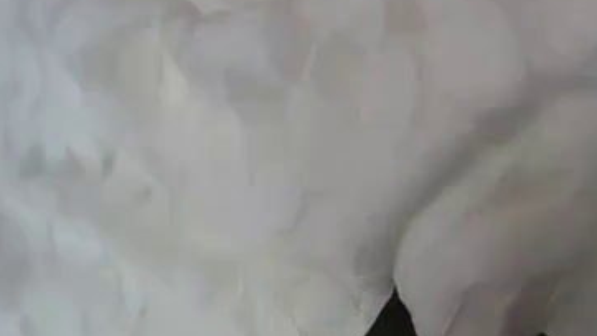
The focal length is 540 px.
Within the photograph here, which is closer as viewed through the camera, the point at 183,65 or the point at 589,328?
the point at 589,328

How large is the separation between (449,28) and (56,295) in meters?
0.172

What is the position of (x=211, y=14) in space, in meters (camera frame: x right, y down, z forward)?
(-0.028, -0.052, 0.195)

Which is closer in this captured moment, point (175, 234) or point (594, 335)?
point (594, 335)

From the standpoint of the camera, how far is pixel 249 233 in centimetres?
18.0

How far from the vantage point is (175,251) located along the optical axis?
0.191 meters

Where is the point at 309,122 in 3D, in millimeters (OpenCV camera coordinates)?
(4, -14, 172)

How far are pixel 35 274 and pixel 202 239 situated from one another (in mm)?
76

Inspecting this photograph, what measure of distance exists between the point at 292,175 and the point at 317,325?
4.9 centimetres

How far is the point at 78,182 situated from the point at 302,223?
0.289 feet

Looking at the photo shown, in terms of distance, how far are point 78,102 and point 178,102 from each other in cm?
4.1

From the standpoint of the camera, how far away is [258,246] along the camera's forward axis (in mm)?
180

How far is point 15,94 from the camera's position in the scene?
22.3 centimetres

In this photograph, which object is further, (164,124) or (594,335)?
(164,124)

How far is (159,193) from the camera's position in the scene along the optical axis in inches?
7.65

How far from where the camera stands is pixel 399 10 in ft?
0.548

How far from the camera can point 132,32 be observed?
0.199 m

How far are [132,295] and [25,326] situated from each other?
2.17 inches

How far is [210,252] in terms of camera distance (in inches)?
7.38

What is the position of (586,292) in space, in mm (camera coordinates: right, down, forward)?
(80, 34, 135)

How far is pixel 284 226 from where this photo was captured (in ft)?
0.574
